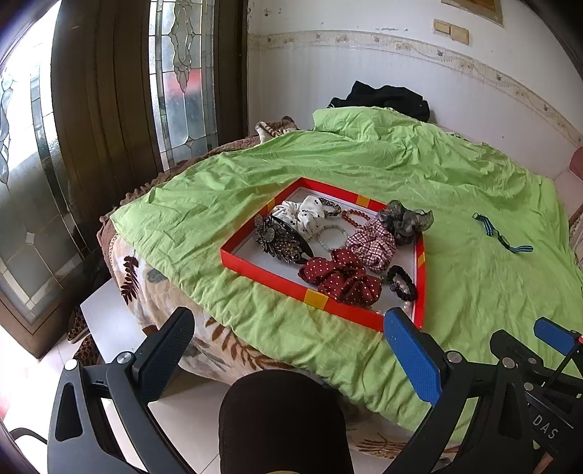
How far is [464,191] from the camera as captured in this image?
539mm

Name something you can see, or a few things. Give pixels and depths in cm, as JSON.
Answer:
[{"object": "red tray", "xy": [272, 274], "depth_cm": 25.3}, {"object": "dark hair clip", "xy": [282, 239], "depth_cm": 28.4}]

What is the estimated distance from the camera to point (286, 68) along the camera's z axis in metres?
0.94

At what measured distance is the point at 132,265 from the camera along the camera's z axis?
34.8 centimetres

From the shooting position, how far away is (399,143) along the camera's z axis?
25.21 inches

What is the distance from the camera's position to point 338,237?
35.3 centimetres

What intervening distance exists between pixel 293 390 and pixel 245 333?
9.2cm

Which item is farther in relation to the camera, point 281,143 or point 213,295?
point 281,143

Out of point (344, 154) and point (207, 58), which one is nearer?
point (344, 154)

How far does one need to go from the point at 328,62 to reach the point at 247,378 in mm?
1227

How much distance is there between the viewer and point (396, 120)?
65.7 centimetres

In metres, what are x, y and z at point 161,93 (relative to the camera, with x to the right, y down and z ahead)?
(-0.539, -0.629, 0.665)

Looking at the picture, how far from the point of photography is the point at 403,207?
37.7 cm

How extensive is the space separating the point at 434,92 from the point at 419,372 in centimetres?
110.3

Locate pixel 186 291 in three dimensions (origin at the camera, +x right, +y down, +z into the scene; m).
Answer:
(-0.142, 0.066, 0.279)

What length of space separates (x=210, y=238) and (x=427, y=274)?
35.0 cm

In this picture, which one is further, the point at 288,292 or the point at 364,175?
the point at 364,175

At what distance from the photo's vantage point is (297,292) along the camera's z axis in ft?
0.83
